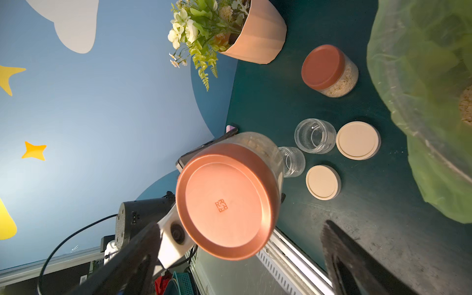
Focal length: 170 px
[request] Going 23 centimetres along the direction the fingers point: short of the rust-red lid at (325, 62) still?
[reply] yes
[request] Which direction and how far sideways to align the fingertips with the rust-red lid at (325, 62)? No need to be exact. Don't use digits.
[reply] right: eighteen centimetres
